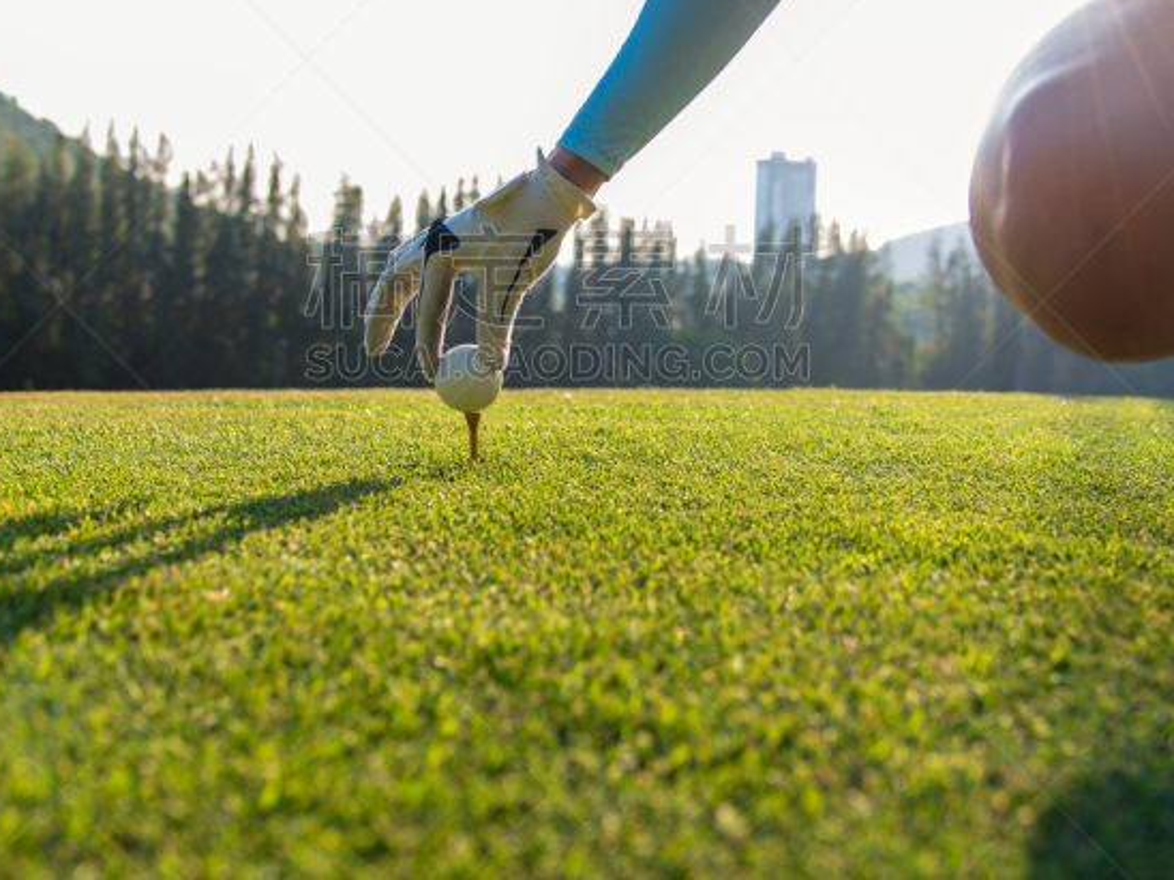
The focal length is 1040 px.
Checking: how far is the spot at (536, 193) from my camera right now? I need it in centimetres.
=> around 71.1 centimetres
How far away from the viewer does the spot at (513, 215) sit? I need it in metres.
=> around 0.728 metres
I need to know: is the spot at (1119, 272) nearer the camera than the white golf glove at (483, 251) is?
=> yes
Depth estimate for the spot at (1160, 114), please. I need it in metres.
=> around 0.464 metres
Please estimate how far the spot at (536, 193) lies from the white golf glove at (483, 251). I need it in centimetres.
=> around 6.6 centimetres
